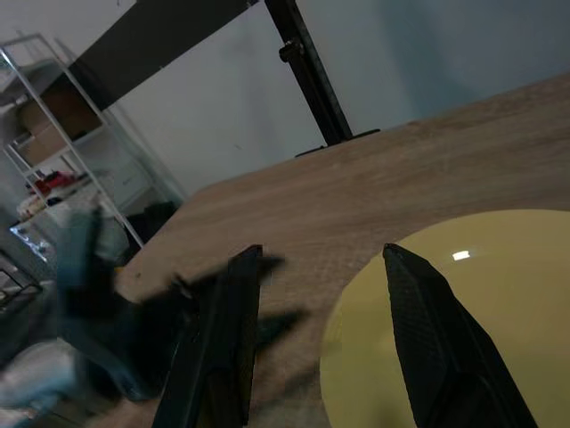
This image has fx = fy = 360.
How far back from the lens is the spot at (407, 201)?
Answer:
Somewhere near 14.8 inches.
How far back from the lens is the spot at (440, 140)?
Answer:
Somewhere near 17.3 inches.
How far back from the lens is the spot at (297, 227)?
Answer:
Somewhere near 17.6 inches.
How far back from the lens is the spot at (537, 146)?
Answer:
Somewhere near 13.4 inches.
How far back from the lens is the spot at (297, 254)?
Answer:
Somewhere near 15.5 inches.
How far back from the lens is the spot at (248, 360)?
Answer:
Somewhere near 3.1 inches.
